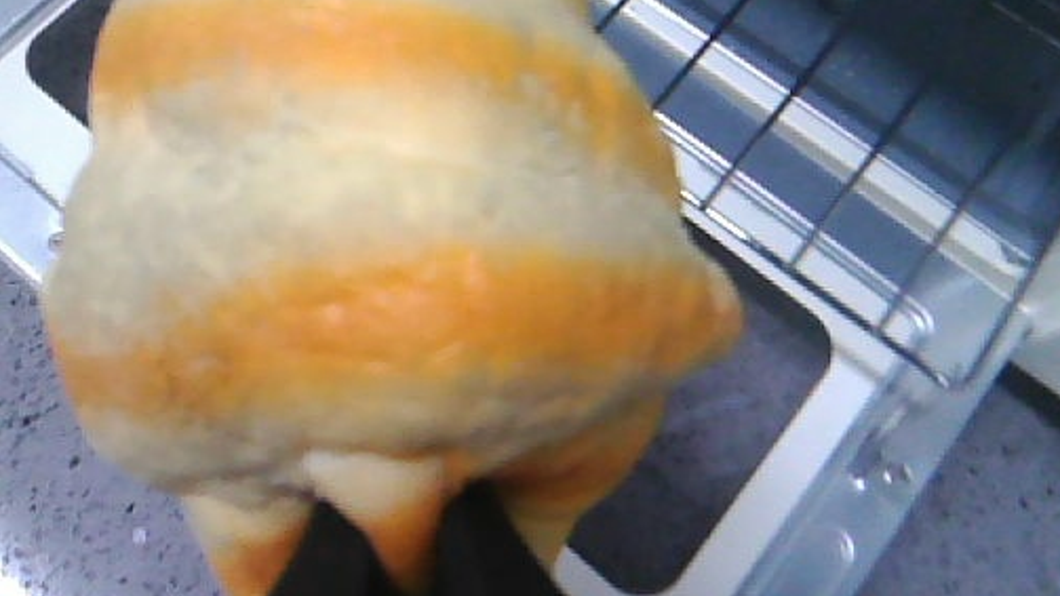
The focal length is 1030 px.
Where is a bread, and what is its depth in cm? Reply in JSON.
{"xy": [359, 209], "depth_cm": 9.1}
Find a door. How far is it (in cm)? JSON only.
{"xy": [822, 483], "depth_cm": 25.9}
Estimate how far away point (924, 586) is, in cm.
28.6
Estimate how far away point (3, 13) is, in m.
0.29
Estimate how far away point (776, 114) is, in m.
0.30
